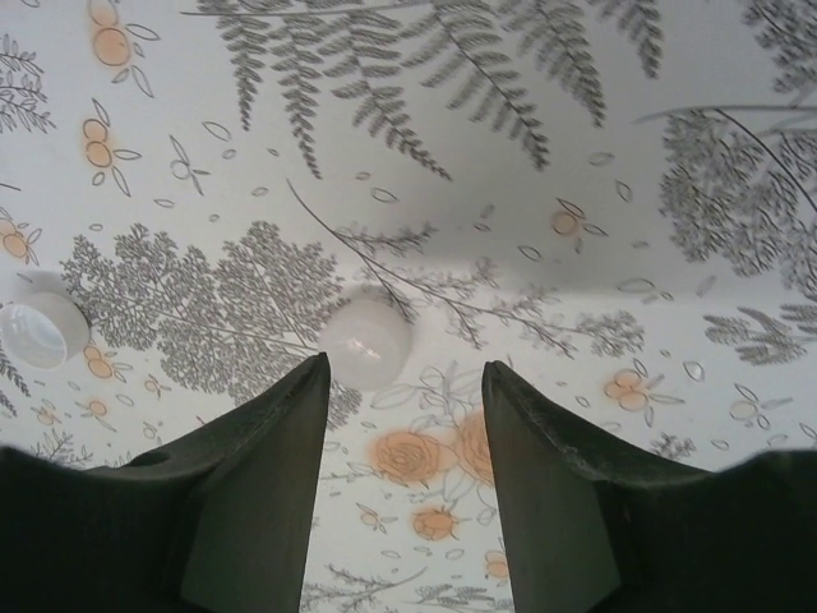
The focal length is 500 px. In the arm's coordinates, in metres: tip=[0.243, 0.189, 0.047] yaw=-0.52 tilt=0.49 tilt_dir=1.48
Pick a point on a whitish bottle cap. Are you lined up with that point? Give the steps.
Whitish bottle cap: at (367, 335)
Where the gripper would land: (427, 317)
Gap right in the picture ≈ -0.022 m
Gap up in the picture ≈ -0.009 m
Picture right, in the arm's axes = (cos(yaw), sin(yaw)) = (cos(-0.52), sin(-0.52)) = (0.868, -0.497)
Picture up, in the arm's axes = (-sin(yaw), cos(yaw)) = (0.497, 0.868)
Move = gap right × picture right + gap up × picture up = -0.022 × (0.868, -0.497) + (-0.009) × (0.497, 0.868) = (-0.024, 0.003) m
Target = tip + move = (0.243, 0.189) + (-0.024, 0.003) = (0.219, 0.192) m
Length of the move = √((-0.024)² + 0.003²) = 0.024 m
Lined up (within 0.02 m)? 0.024 ≥ 0.02, so no
